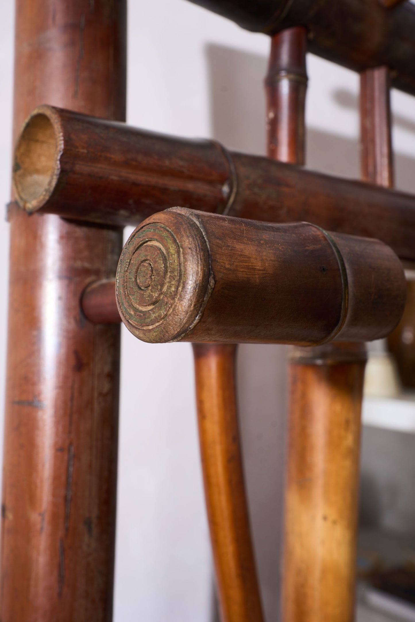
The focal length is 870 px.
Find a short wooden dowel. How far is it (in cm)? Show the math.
Pixel: (101, 302)
Opposite edges: (98, 280), (104, 323)
Apparent size = √((104 - 98)² + (323 - 280)²) = 43 px
Physical size ≈ 1.9 cm
Depth = focal length × physical size / apparent size = 870 × 1.9 / 43 = 38.4 cm
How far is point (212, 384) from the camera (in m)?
0.397
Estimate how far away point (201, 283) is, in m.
0.256
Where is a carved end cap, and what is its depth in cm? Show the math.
Pixel: (164, 276)
Opposite edges: (152, 342), (177, 208)
Apparent size = √((177 - 152)² + (342 - 208)²) = 136 px
Physical size ≈ 4.1 cm
Depth = focal length × physical size / apparent size = 870 × 4.1 / 136 = 26.2 cm
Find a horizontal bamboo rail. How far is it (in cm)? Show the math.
Pixel: (256, 282)
Opposite edges: (119, 275), (405, 292)
Apparent size = √((405 - 119)² + (292 - 275)²) = 287 px
Physical size ≈ 8.9 cm
Depth = focal length × physical size / apparent size = 870 × 8.9 / 287 = 27.0 cm
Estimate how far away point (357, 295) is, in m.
0.305
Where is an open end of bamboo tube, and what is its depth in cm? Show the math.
Pixel: (36, 160)
Opposite edges: (29, 211), (43, 108)
Apparent size = √((43 - 29)² + (211 - 108)²) = 104 px
Physical size ≈ 4.4 cm
Depth = focal length × physical size / apparent size = 870 × 4.4 / 104 = 36.8 cm
